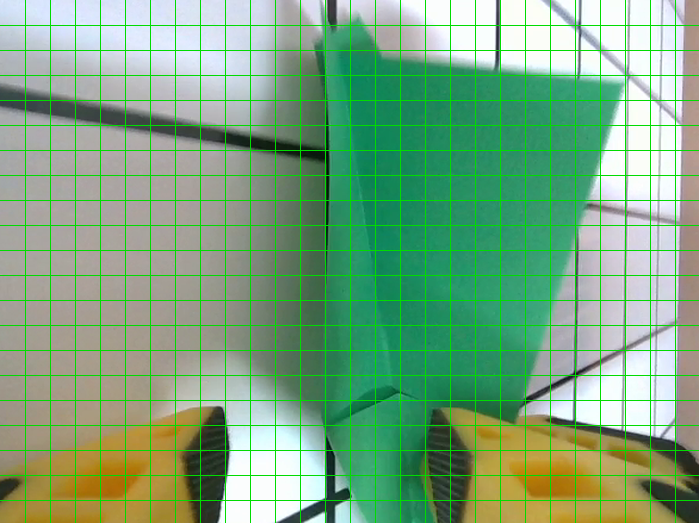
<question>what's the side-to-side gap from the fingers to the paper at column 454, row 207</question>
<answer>right by 33 millimeters</answer>
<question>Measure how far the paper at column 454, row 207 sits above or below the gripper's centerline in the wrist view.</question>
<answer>up by 29 millimeters</answer>
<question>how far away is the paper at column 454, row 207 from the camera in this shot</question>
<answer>123 millimeters</answer>
